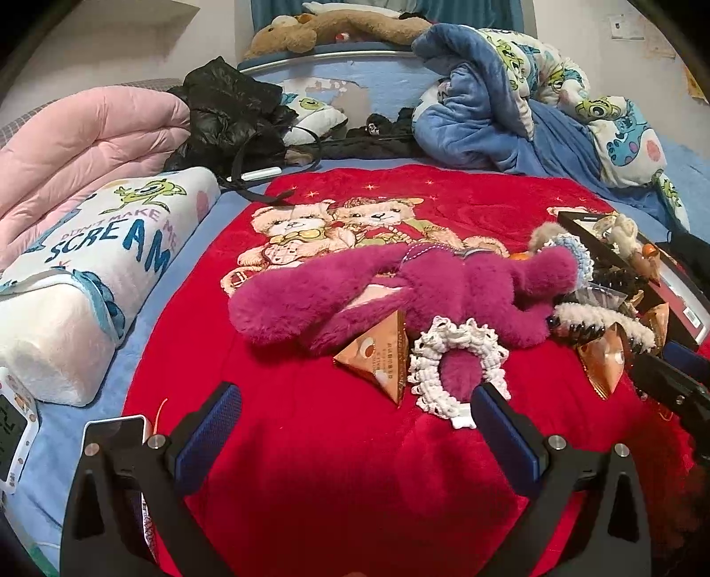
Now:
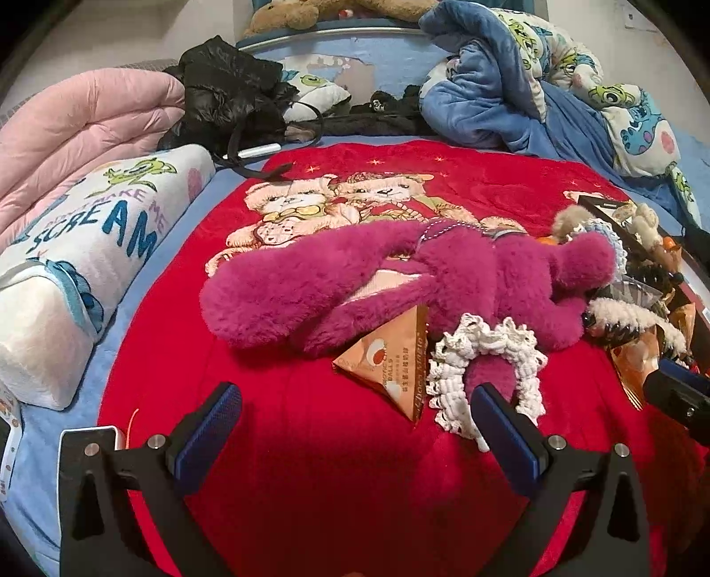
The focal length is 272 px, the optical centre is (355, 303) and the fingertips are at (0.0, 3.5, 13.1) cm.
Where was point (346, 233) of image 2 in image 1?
[342, 256]
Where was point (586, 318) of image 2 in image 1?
[551, 321]
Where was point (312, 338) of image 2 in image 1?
[317, 338]
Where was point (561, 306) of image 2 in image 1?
[525, 310]
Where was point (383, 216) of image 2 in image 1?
[375, 240]
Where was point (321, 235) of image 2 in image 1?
[322, 257]
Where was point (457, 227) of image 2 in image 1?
[432, 249]
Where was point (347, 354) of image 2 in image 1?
[345, 351]
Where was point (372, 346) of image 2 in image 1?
[364, 343]
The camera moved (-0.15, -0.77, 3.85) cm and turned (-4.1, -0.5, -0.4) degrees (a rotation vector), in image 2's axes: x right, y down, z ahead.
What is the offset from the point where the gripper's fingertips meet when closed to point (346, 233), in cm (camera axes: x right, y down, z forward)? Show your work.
In image 1: (342, 256)
Lens distortion: small
Without the rotation = (342, 256) rotated by (4.1, 0.5, 0.4) degrees = (345, 236)
Disparity in y = 236 - 233 = 3 px, too small to triangulate
Estimated depth: about 13.9 cm
Right of the camera = (x - centre x) * depth / focal length = (346 - 355) * 13.9 / 272 = -0.5 cm
Down from the camera = (y - centre y) * depth / focal length = (233 - 303) * 13.9 / 272 = -3.6 cm
From the fingertips = (right, down, depth) - fingertips = (-0.5, -3.6, 13.9) - (0.0, 3.5, 13.1) = (-0.5, -7.1, 0.8) cm
Between the fingers? no
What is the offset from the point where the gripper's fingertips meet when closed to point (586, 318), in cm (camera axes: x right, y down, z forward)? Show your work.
In image 1: (551, 321)
Lens distortion: too large to triangulate
Estimated depth: about 13.8 cm
Right of the camera: about 16.1 cm
Down from the camera: about 1.1 cm
From the fingertips = (right, down, depth) - fingertips = (16.1, 1.1, 13.8) - (0.0, 3.5, 13.1) = (16.1, -2.4, 0.7) cm
Between the fingers? no
